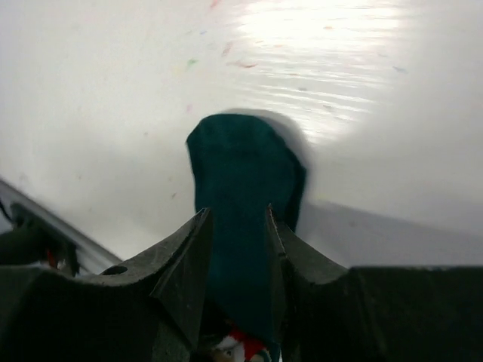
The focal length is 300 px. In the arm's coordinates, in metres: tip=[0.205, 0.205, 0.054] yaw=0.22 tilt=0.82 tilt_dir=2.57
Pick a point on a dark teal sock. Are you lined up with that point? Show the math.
Dark teal sock: pixel (247, 171)
Spot straight below the gripper: (277, 194)
Gap right in the image ≈ -0.022 m
Gap up in the image ≈ 0.010 m
Image right, in the arm's axes = (cos(yaw), sin(yaw)) = (cos(0.22), sin(0.22)) = (0.976, 0.218)
Image up, in the arm's axes = (-sin(yaw), cos(yaw)) = (-0.218, 0.976)
Move = gap right * image right + gap up * image up = -0.022 * (0.976, 0.218) + 0.010 * (-0.218, 0.976) = (-0.024, 0.005) m
Goal = tip + move = (0.205, 0.205) + (-0.024, 0.005) = (0.181, 0.210) m
Distance to move = sqrt((-0.024)^2 + 0.005^2) = 0.025 m
Lined up (within 0.02 m)? 0.025 >= 0.02, so no
